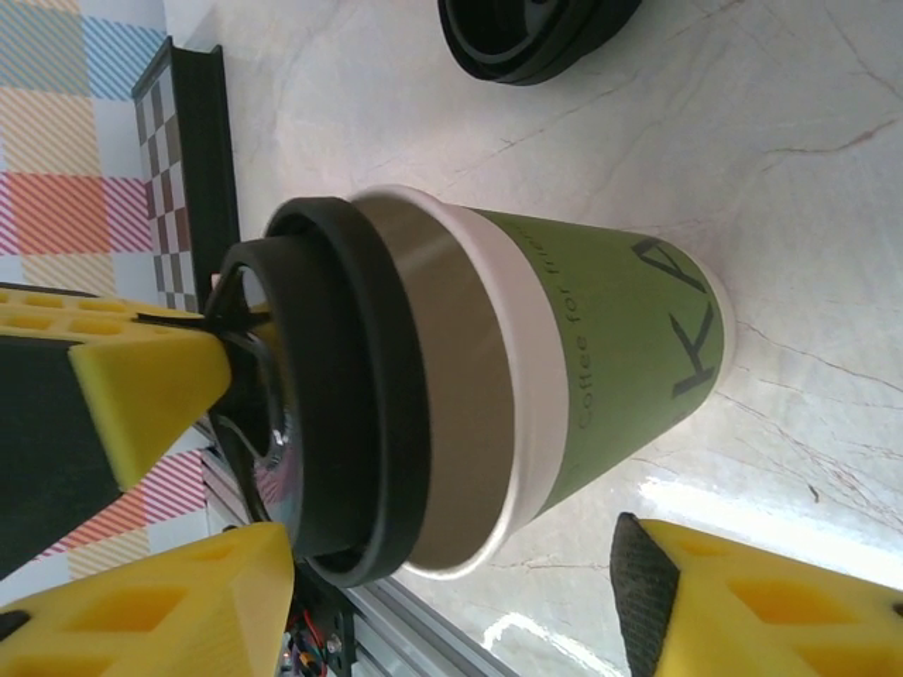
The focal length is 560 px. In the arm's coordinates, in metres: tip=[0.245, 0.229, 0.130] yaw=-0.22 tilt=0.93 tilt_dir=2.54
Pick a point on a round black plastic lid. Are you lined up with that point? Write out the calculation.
Round black plastic lid: at (487, 38)
Going straight down, the gripper lands at: (516, 522)
Offset right in the image ≈ -0.096 m
Offset up in the image ≈ 0.129 m
Image right, in the arm's axes = (cos(yaw), sin(yaw)) = (cos(-0.22), sin(-0.22)) = (0.976, -0.218)
Image up, in the arm's axes = (-sin(yaw), cos(yaw)) = (0.218, 0.976)
Move = offset right × image right + offset up × image up = -0.096 × (0.976, -0.218) + 0.129 × (0.218, 0.976) = (-0.066, 0.147) m
Target = tip + move = (0.245, 0.229) + (-0.066, 0.147) = (0.179, 0.376) m
Length of the move = √((-0.066)² + 0.147²) = 0.161 m
Lined up (within 0.02 m)? 0.161 ≥ 0.02, so no
